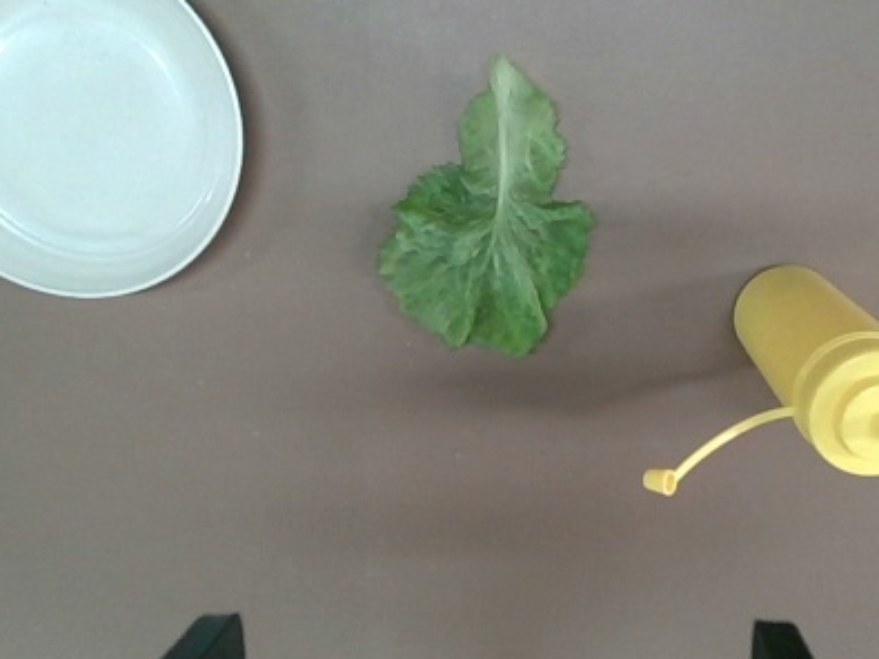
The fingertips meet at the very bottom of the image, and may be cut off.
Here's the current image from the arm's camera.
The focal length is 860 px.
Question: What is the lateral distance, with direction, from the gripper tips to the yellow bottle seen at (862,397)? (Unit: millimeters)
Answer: Approximately 142 millimeters right.

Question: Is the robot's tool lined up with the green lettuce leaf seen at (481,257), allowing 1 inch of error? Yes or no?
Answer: no

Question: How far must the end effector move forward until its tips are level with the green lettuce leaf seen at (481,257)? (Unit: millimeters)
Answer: Around 355 millimeters to go.

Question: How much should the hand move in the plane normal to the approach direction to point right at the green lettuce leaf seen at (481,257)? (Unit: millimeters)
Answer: It's 34 millimeters left and 61 millimeters up in the gripper's frame.

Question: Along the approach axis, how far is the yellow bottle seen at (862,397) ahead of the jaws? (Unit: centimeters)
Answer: Close to 21.0 centimeters.

